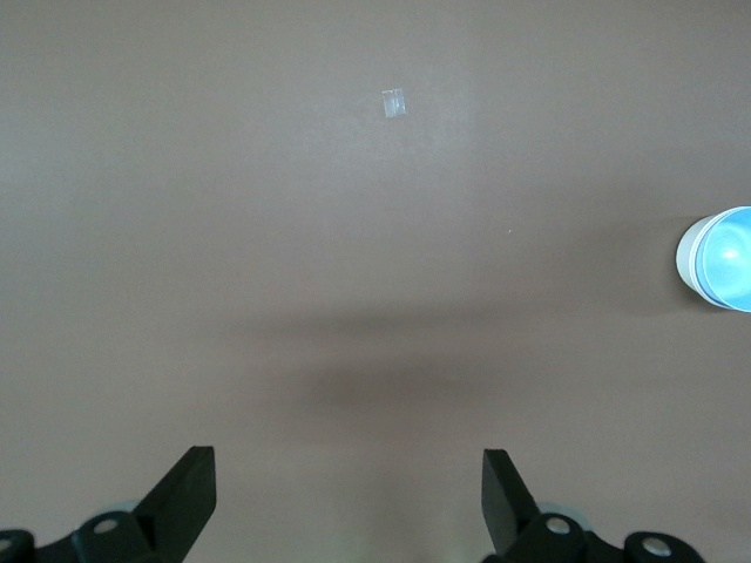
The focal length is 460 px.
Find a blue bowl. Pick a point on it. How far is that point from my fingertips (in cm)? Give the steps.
Where the fingertips would meet: at (350, 458), depth ≈ 16.4 cm
Blue bowl: at (723, 257), depth ≈ 54.0 cm
Forward = object depth − fingertip depth = 54.0 − 16.4 = 37.6 cm
Right of the fingertips ≈ 42.3 cm
Down from the fingertips ≈ -9.7 cm
Distance = √(forward² + right² + down²) = √(37.6² + 42.3² + (-9.7)²) = 57.4 cm
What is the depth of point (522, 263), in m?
0.57
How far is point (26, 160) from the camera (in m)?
0.55
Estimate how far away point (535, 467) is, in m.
0.62
